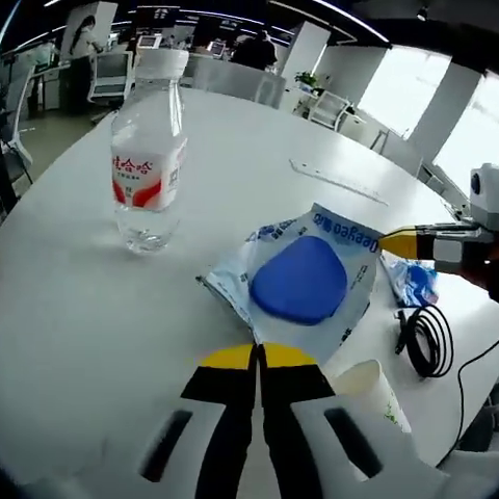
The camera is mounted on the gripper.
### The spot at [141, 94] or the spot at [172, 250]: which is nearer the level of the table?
The spot at [172, 250]

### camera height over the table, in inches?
7.0 in

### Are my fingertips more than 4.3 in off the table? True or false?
False

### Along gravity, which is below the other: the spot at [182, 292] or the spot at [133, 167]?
The spot at [182, 292]

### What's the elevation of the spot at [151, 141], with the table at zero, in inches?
4.6 in

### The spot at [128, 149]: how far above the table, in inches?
4.4 in

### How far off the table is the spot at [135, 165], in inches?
4.0 in

